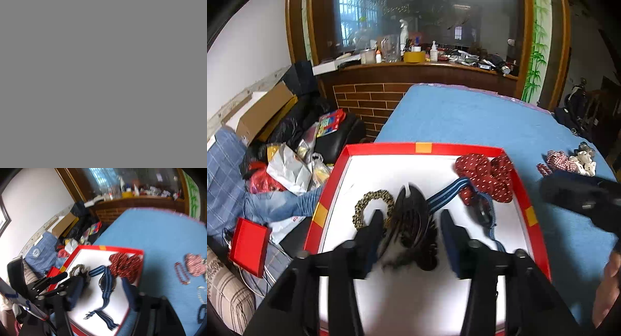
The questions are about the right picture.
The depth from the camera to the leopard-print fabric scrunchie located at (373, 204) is 19 cm.
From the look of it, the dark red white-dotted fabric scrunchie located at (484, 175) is 19 cm from the camera.
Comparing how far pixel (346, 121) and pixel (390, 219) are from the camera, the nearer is pixel (390, 219).
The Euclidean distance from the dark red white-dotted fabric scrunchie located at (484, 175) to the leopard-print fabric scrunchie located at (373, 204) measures 15 cm.
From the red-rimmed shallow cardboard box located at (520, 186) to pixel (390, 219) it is 18 cm.
